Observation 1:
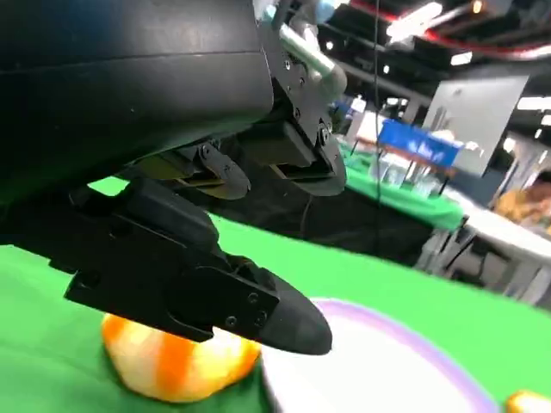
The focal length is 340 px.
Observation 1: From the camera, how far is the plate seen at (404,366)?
Close to 30.9cm.
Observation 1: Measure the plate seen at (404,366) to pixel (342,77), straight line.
Close to 139.6cm.
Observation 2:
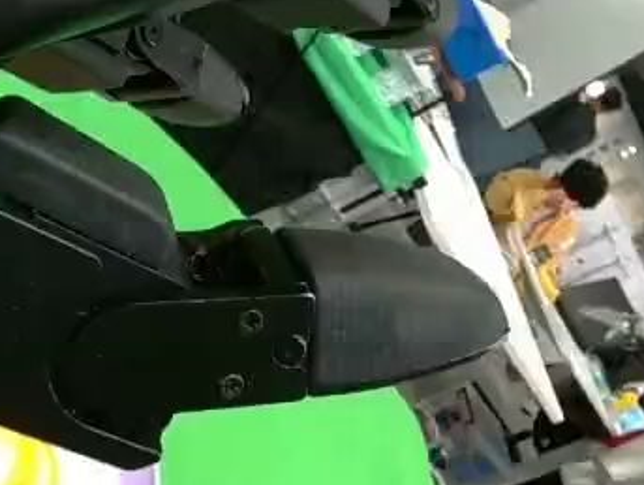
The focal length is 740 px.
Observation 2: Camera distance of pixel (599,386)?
Looks like 279.4cm.
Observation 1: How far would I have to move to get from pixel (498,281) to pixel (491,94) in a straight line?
~69.8cm
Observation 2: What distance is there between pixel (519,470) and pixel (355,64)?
That's roughly 261.7cm.
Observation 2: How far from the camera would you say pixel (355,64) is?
Looks like 95.5cm.
